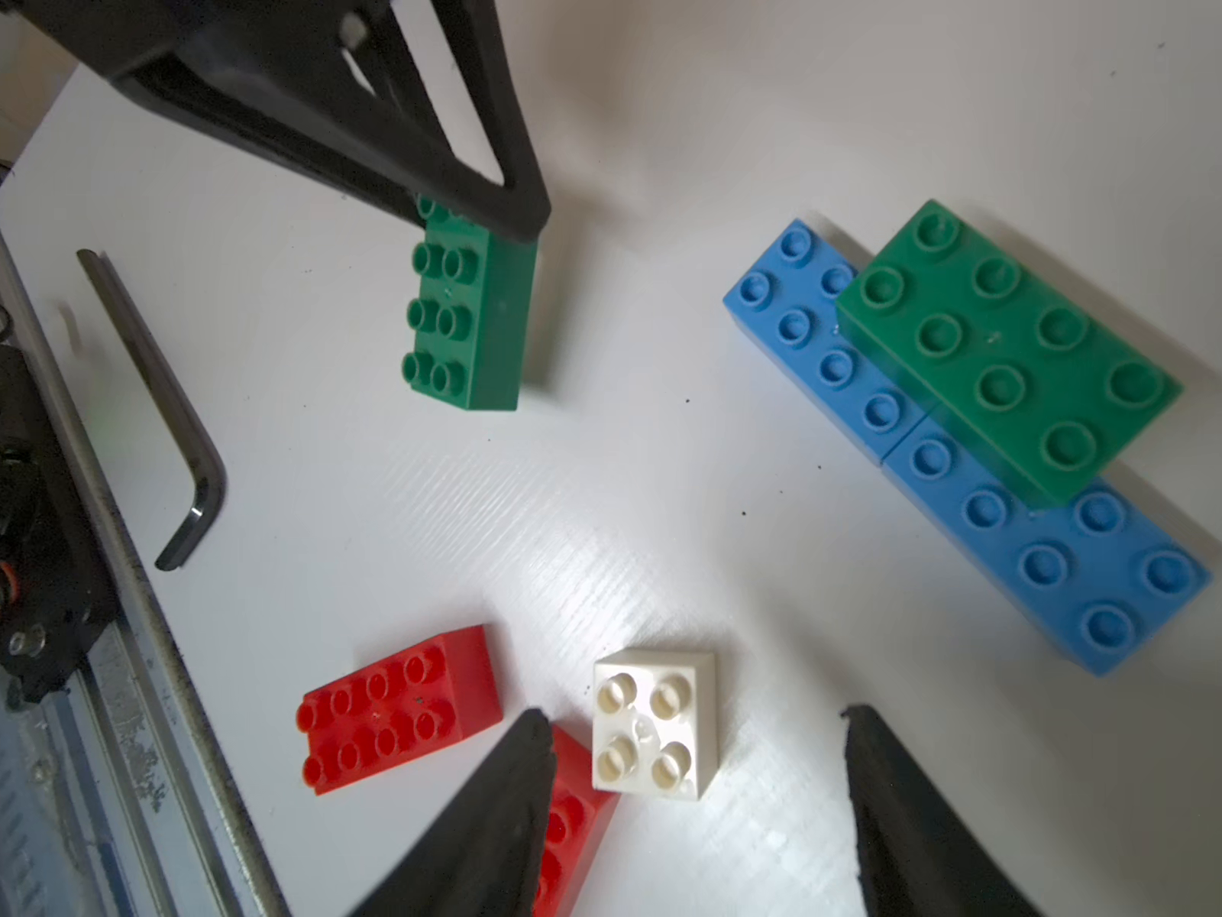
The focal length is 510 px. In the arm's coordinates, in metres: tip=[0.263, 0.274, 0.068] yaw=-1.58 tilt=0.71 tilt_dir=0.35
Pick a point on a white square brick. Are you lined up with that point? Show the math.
White square brick: at (654, 720)
Where the gripper would land if it went straight down: (740, 679)
Offset right in the image ≈ -0.021 m
Offset up in the image ≈ -0.009 m
Image right, in the arm's axes = (cos(yaw), sin(yaw)) = (cos(-1.58), sin(-1.58)) = (-0.009, -1.000)
Image up, in the arm's axes = (-sin(yaw), cos(yaw)) = (1.000, -0.009)
Move = offset right × image right + offset up × image up = -0.021 × (-0.009, -1.000) + (-0.009) × (1.000, -0.009) = (-0.009, 0.021) m
Target = tip + move = (0.263, 0.274) + (-0.009, 0.021) = (0.254, 0.295) m
Distance to move = √((-0.009)² + 0.021²) = 0.023 m
Lined up (within 0.02 m)? 0.023 ≥ 0.02, so no
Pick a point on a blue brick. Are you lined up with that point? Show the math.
Blue brick: at (781, 300)
Where the gripper would land if it went straight down: (740, 679)
Offset right in the image ≈ 0.017 m
Offset up in the image ≈ 0.099 m
Image right, in the arm's axes = (cos(yaw), sin(yaw)) = (cos(-1.58), sin(-1.58)) = (-0.009, -1.000)
Image up, in the arm's axes = (-sin(yaw), cos(yaw)) = (1.000, -0.009)
Move = offset right × image right + offset up × image up = 0.017 × (-0.009, -1.000) + 0.099 × (1.000, -0.009) = (0.099, -0.018) m
Target = tip + move = (0.263, 0.274) + (0.099, -0.018) = (0.362, 0.256) m
Distance to move = √(0.099² + (-0.018)²) = 0.101 m
Lined up (within 0.02 m)? 0.101 ≥ 0.02, so no
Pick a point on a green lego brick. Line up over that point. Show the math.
Green lego brick: at (1016, 371)
Where the gripper would land if it went straight down: (740, 679)
Offset right in the image ≈ 0.067 m
Offset up in the image ≈ 0.070 m
Image right, in the arm's axes = (cos(yaw), sin(yaw)) = (cos(-1.58), sin(-1.58)) = (-0.009, -1.000)
Image up, in the arm's axes = (-sin(yaw), cos(yaw)) = (1.000, -0.009)
Move = offset right × image right + offset up × image up = 0.067 × (-0.009, -1.000) + 0.070 × (1.000, -0.009) = (0.069, -0.068) m
Target = tip + move = (0.263, 0.274) + (0.069, -0.068) = (0.332, 0.206) m
Distance to move = √(0.069² + (-0.068)²) = 0.097 m
Lined up before moving (within 0.02 m)? 0.097 ≥ 0.02, so no
